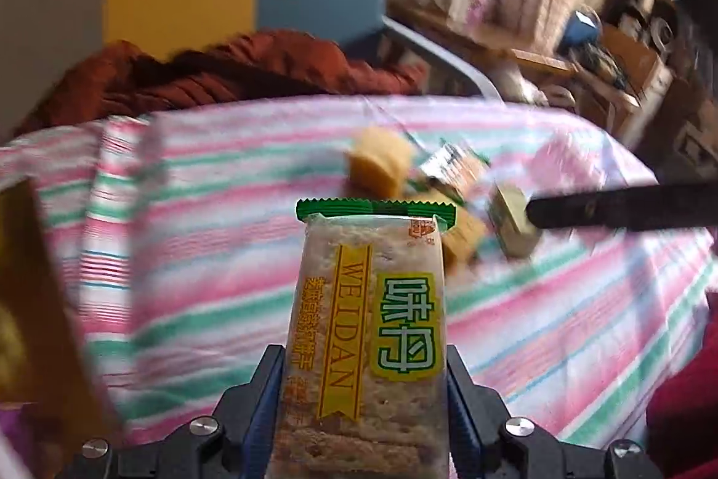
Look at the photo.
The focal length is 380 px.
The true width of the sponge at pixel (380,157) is 5.8cm.
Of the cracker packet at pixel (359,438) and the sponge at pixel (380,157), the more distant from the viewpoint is the sponge.
